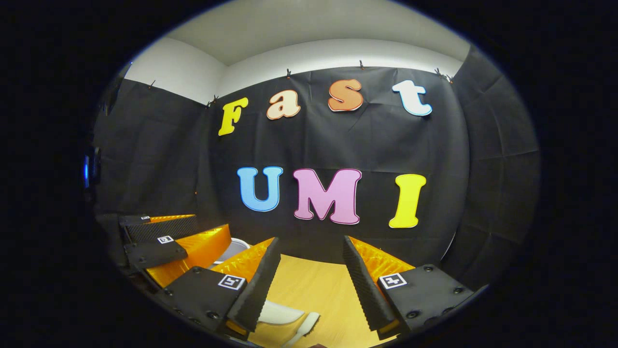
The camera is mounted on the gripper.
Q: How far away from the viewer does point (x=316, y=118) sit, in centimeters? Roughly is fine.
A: I'd say 69 cm.
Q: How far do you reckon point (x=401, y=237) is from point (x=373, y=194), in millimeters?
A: 298 mm
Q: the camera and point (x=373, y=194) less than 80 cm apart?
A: yes
